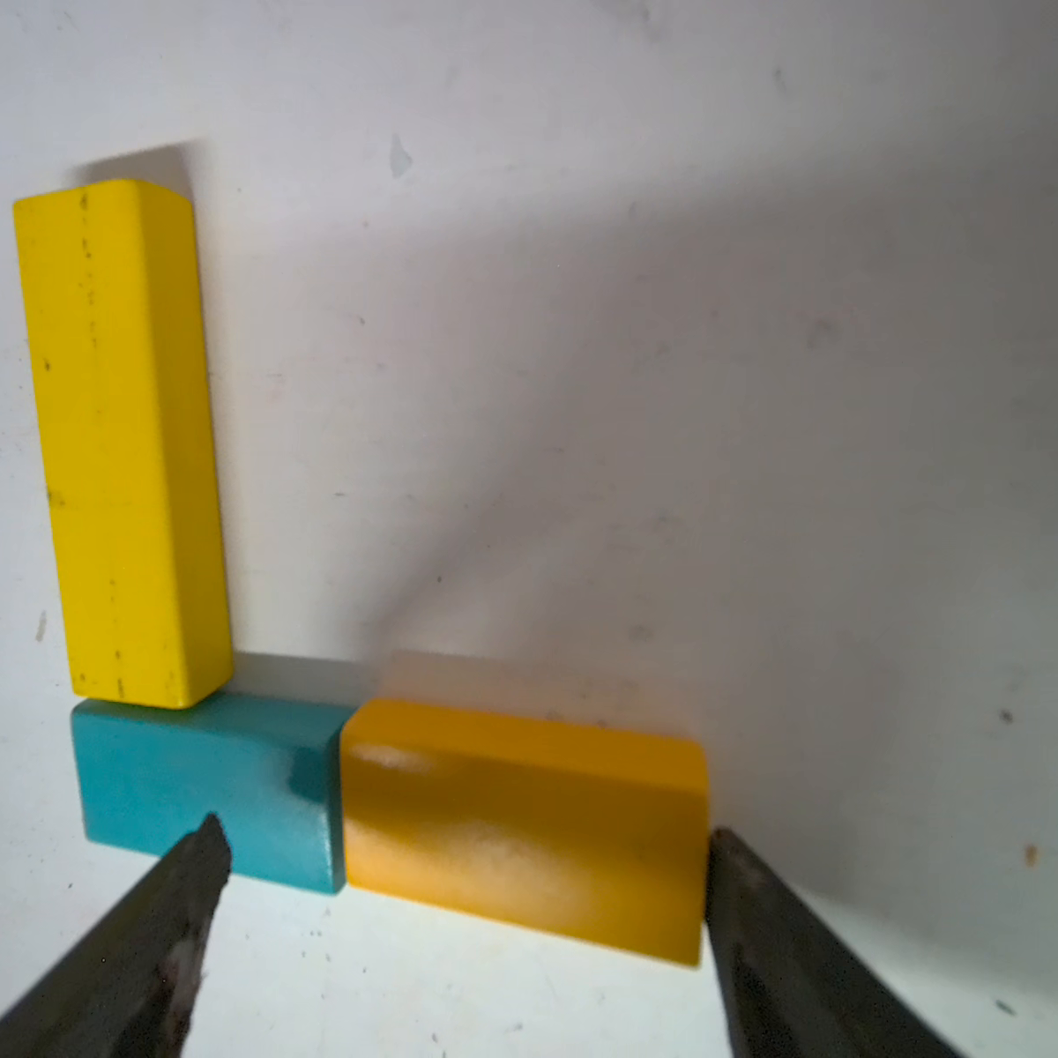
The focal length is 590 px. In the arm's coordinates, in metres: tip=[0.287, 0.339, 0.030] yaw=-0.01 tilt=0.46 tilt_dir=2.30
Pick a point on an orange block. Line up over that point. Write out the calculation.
Orange block: pixel (522, 808)
Where the gripper would land: (456, 843)
Error right in the picture ≈ 0.011 m
Error up in the picture ≈ 0.008 m
Picture right, in the arm's axes = (cos(yaw), sin(yaw)) = (cos(-0.01), sin(-0.01)) = (1.000, -0.010)
Picture up, in the arm's axes = (-sin(yaw), cos(yaw)) = (0.010, 1.000)
Move = error right * picture right + error up * picture up = 0.011 * (1.000, -0.010) + 0.008 * (0.010, 1.000) = (0.011, 0.008) m
Target = tip + move = (0.287, 0.339) + (0.011, 0.008) = (0.298, 0.347) m
Distance to move = sqrt(0.011^2 + 0.008^2) = 0.014 m
Already lined up (within 0.02 m)? 0.014 < 0.02, so yes
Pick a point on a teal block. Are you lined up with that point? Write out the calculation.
Teal block: pixel (197, 780)
Where the gripper would land: (456, 843)
Error right in the picture ≈ -0.052 m
Error up in the picture ≈ 0.001 m
Picture right, in the arm's axes = (cos(yaw), sin(yaw)) = (cos(-0.01), sin(-0.01)) = (1.000, -0.010)
Picture up, in the arm's axes = (-sin(yaw), cos(yaw)) = (0.010, 1.000)
Move = error right * picture right + error up * picture up = -0.052 * (1.000, -0.010) + 0.001 * (0.010, 1.000) = (-0.052, 0.002) m
Target = tip + move = (0.287, 0.339) + (-0.052, 0.002) = (0.235, 0.341) m
Distance to move = sqrt((-0.052)^2 + 0.002^2) = 0.052 m
Lined up (within 0.02 m)? 0.052 >= 0.02, so no
